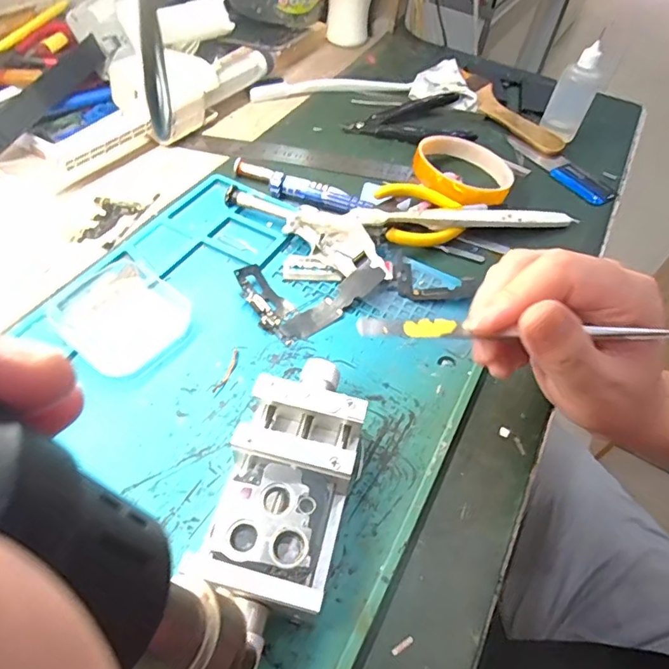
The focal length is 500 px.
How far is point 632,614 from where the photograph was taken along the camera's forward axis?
0.44 m

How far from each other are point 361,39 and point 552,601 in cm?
63.0

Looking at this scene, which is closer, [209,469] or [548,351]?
[548,351]

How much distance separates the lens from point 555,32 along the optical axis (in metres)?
1.99

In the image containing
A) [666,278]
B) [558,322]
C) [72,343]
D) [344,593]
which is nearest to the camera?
[558,322]

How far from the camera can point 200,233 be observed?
1.158 feet

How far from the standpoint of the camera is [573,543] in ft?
1.56

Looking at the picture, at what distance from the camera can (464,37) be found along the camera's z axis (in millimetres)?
1108

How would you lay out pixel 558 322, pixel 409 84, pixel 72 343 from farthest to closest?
pixel 409 84 → pixel 72 343 → pixel 558 322

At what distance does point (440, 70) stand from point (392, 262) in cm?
29.8

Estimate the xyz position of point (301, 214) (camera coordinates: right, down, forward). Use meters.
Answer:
(-0.023, -0.083, 0.346)

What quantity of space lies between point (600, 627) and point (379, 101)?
528 millimetres

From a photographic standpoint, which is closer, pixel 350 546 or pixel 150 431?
pixel 350 546

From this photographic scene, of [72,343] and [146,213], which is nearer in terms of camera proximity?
[72,343]

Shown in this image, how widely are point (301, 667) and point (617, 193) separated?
43.5cm

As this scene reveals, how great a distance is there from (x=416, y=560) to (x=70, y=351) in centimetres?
21.2

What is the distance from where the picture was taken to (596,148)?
49.2cm

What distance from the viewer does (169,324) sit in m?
0.30

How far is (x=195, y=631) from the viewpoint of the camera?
0.12 meters

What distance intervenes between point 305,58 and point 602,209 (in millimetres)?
352

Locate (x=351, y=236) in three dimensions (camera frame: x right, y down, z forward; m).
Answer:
(0.012, -0.068, 0.347)

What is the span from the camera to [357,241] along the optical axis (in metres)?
0.35

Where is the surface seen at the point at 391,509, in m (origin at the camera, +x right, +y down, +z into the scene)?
(0.028, 0.086, 0.246)
